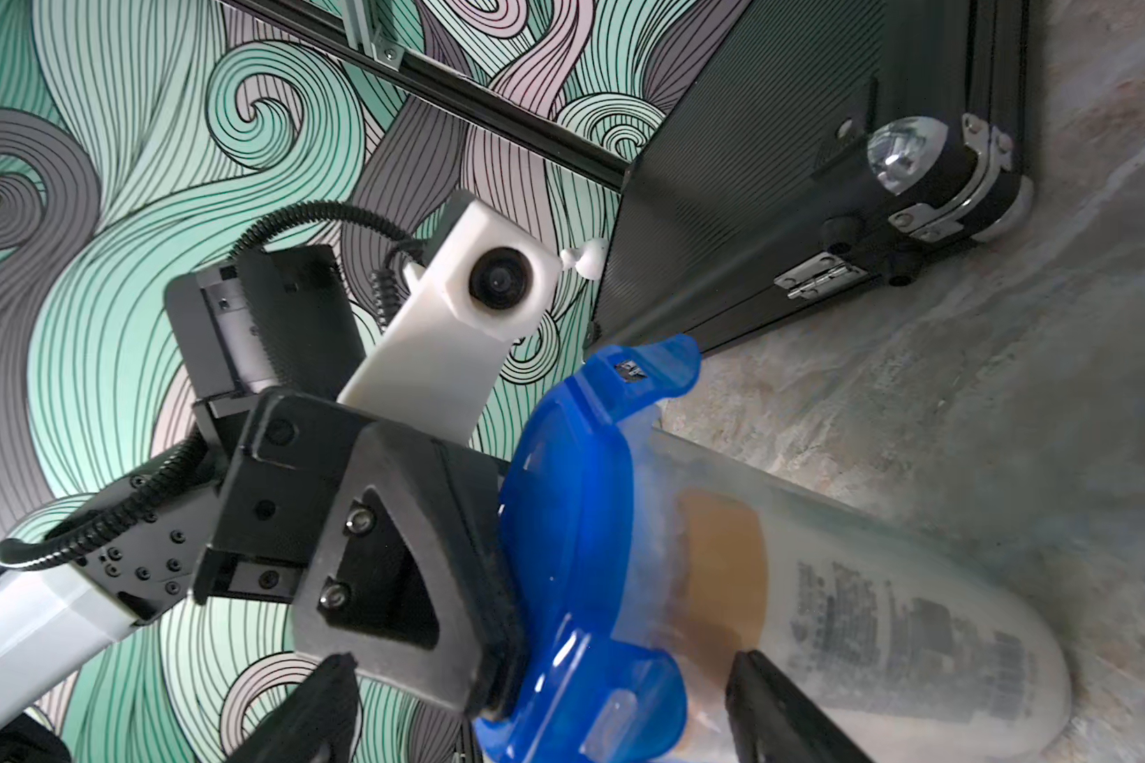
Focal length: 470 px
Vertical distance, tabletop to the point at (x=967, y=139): 40mm.
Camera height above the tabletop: 184mm.
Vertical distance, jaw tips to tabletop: 146mm.
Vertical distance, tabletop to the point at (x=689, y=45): 44mm.
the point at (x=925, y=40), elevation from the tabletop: 56mm.
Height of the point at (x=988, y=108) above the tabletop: 30mm.
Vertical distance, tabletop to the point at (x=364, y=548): 186mm.
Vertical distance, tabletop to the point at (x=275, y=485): 217mm.
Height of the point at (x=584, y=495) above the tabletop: 150mm.
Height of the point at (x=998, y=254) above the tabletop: 0mm.
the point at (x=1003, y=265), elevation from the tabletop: 0mm.
